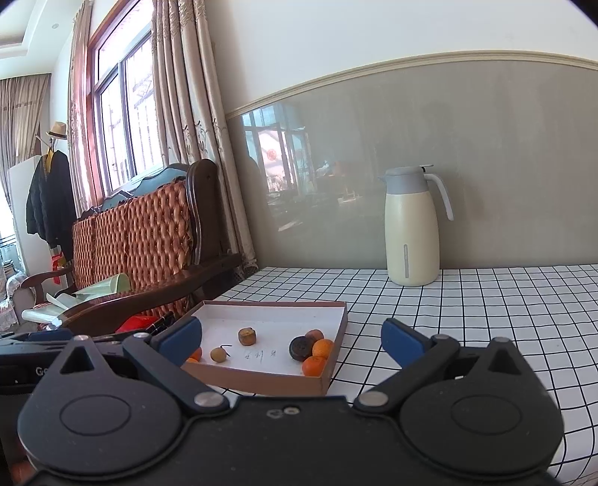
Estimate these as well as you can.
<question>Estimate how far from the lens pixel (231,337) is. I need it in mm.</question>
<answer>536 millimetres</answer>
<question>Work out which of pixel (267,363) and pixel (357,389) is closer to the camera.</question>
<answer>pixel (357,389)</answer>
<question>Estimate how far from the lens pixel (266,42) is. I need it in mm.</question>
<answer>746 millimetres</answer>
<question>Where along the depth axis is pixel (458,110), counting from the camera? I need it in mm.</question>
<answer>545 millimetres</answer>
